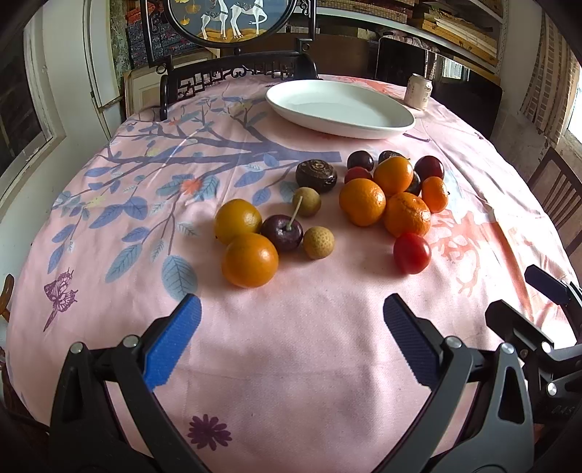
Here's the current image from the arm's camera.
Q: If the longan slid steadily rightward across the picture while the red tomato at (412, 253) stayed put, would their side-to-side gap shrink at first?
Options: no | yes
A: yes
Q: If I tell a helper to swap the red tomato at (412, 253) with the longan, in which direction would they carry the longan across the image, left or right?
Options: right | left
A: right
